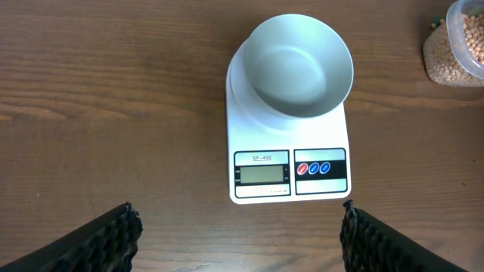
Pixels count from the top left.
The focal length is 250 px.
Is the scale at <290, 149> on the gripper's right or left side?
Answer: right
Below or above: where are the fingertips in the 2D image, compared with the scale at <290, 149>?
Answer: below
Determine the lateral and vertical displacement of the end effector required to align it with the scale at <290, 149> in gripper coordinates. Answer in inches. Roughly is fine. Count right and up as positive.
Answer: [2, -3]
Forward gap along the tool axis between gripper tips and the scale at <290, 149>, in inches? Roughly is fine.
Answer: 8
